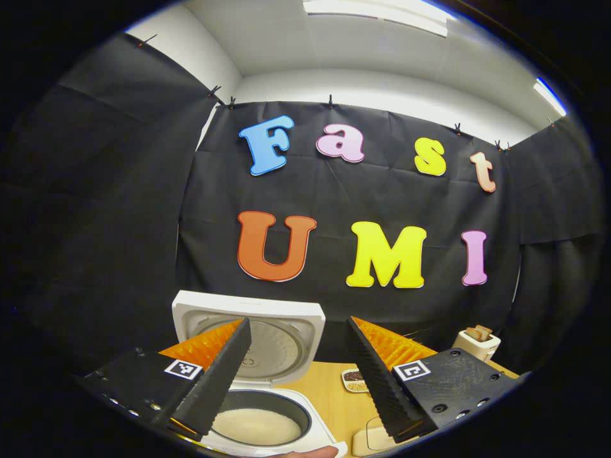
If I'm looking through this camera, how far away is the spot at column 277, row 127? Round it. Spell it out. Eighty-seven centimetres.
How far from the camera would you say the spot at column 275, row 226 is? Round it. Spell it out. Eighty-one centimetres.
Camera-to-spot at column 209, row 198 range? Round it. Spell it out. Seventy-nine centimetres.
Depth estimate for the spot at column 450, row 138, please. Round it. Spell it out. Eighty-five centimetres.
